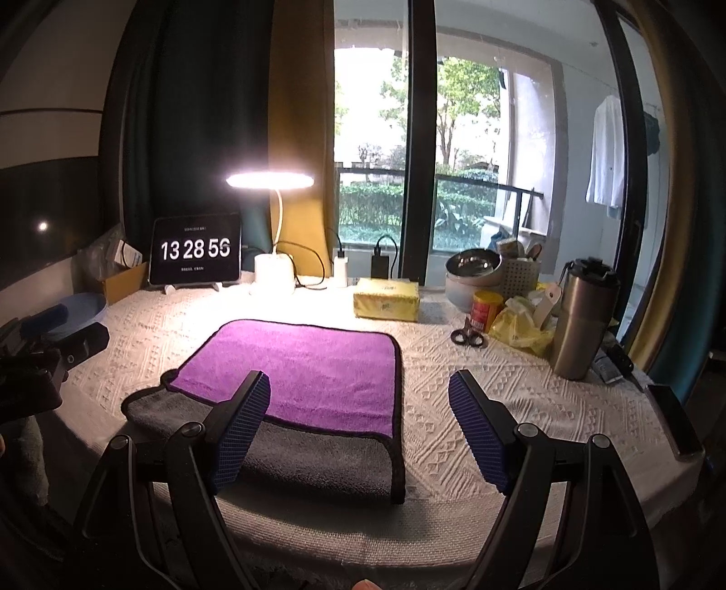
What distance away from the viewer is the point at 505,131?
85.01 inches

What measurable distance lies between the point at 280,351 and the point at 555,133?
2.52 meters

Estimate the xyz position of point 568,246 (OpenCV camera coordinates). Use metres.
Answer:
(1.779, -0.423, 1.859)

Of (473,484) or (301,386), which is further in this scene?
(301,386)

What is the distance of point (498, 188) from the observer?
201.7cm

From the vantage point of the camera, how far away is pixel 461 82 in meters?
1.80

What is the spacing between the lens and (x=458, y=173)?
2233 mm

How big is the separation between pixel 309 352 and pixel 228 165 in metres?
0.50

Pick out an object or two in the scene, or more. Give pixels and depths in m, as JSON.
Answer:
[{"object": "towel", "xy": [309, 368], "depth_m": 0.357}, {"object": "red can", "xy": [486, 309], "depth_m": 0.453}, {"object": "steel tumbler", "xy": [583, 318], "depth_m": 0.285}]

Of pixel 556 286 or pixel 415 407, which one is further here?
pixel 556 286

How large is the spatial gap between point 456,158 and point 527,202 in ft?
2.48

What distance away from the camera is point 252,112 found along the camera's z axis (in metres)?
0.50

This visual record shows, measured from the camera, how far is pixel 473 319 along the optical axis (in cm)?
48.0

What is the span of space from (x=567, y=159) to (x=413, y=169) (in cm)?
200.2

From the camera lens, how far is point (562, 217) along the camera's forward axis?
5.926 ft

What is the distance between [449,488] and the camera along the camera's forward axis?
0.19m

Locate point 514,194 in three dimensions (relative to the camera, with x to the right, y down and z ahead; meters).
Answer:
(1.326, -0.869, 2.005)
